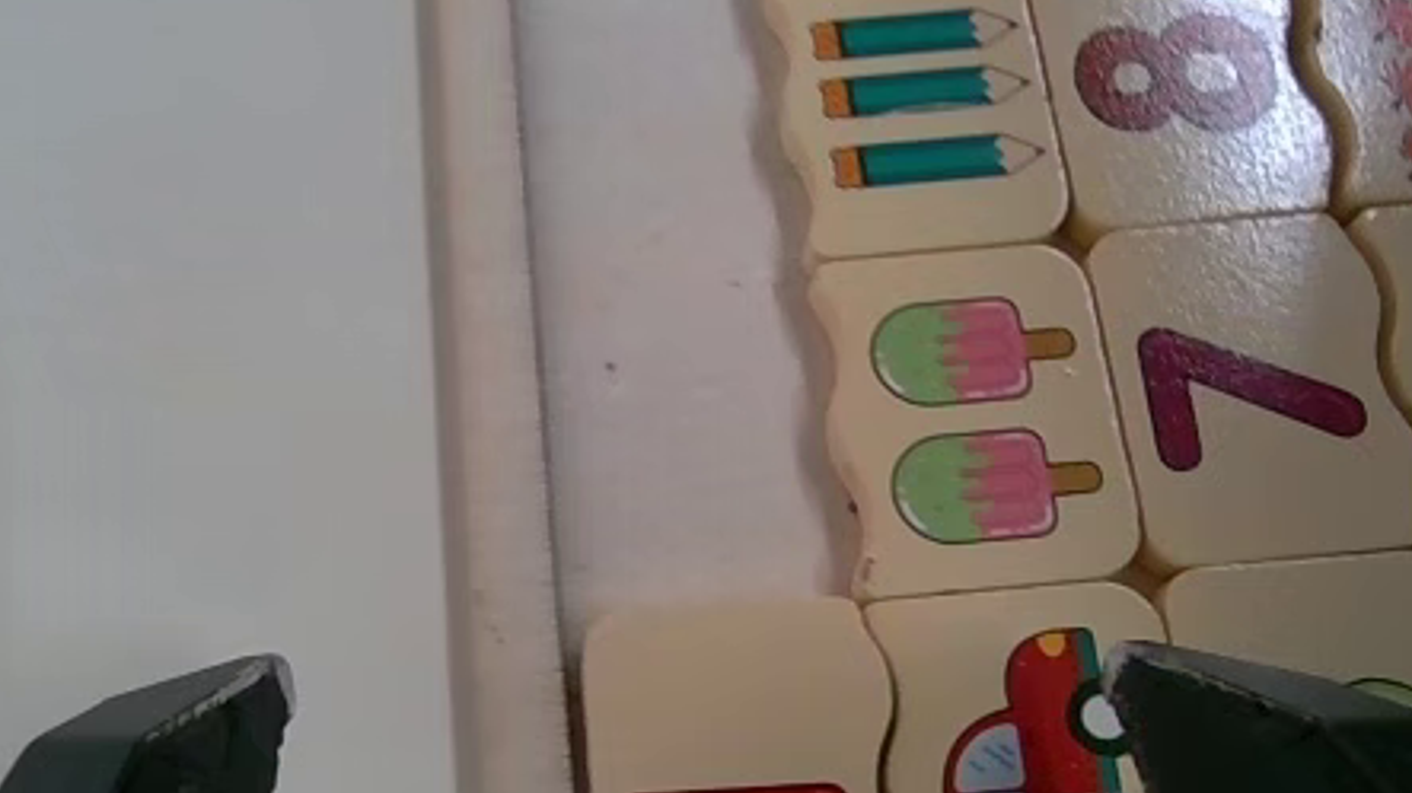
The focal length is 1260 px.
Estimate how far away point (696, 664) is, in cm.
12.1
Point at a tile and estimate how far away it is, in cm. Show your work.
Location: (1270, 444)
Endpoints: (1228, 224), (1294, 555)
Span in the image = √((1294 - 1228)² + (555 - 224)²) = 338 px
Physical span ≈ 3.5 cm
Distance from the camera = focal length × physical span / span in the image = 1260 × 3.5 / 338 = 13.0 cm
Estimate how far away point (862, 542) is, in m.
0.122
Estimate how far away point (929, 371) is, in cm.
12.6
